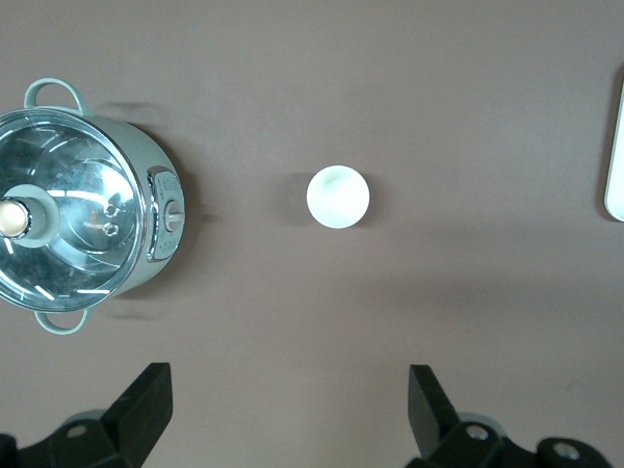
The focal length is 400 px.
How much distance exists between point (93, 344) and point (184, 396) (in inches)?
6.59

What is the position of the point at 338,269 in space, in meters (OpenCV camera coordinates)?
(0.039, 0.053, 0.595)

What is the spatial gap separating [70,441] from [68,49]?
25.20 inches

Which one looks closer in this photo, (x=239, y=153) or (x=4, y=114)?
(x=4, y=114)

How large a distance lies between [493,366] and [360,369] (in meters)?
0.199

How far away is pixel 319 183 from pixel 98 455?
430 millimetres

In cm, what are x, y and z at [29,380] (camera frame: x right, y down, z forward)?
(-46.1, 23.9, 65.6)

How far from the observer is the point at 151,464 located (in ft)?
2.176

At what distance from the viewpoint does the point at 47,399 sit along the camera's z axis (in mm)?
659

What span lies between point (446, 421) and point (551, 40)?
592 mm

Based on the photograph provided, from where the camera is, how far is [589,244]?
0.564 m

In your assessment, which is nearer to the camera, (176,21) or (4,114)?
(4,114)

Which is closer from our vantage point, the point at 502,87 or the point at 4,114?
the point at 4,114

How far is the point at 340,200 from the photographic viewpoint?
20.08 inches

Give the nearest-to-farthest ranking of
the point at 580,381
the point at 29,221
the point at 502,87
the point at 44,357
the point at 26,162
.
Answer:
the point at 29,221
the point at 26,162
the point at 502,87
the point at 580,381
the point at 44,357

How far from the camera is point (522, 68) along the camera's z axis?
21.19 inches

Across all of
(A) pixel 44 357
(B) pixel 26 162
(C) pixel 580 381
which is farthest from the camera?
(A) pixel 44 357

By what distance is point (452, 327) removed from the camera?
1.951 feet

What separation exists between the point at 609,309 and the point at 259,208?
529mm

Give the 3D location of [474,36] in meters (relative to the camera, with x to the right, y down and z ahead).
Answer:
(0.219, -0.265, 0.537)

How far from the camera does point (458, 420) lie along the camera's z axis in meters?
0.116

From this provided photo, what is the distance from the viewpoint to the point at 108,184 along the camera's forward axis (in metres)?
0.519

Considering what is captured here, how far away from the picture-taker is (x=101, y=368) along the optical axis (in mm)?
644
